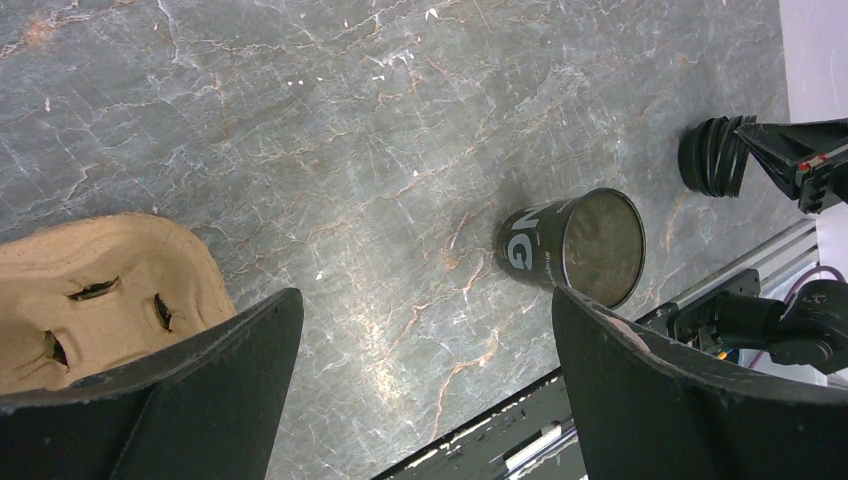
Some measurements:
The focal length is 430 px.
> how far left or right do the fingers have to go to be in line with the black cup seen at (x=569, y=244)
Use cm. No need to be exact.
right by 10
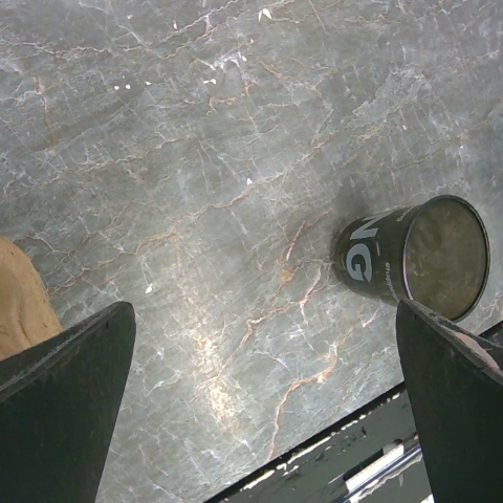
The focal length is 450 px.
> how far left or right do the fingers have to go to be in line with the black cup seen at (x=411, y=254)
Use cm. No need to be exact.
right by 9
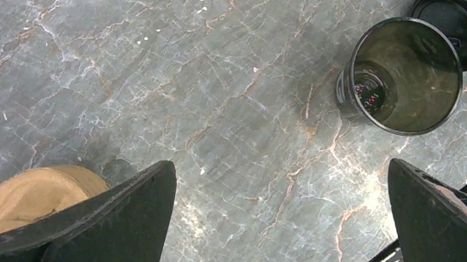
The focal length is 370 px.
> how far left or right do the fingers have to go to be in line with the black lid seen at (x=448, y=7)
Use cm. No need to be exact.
right by 17
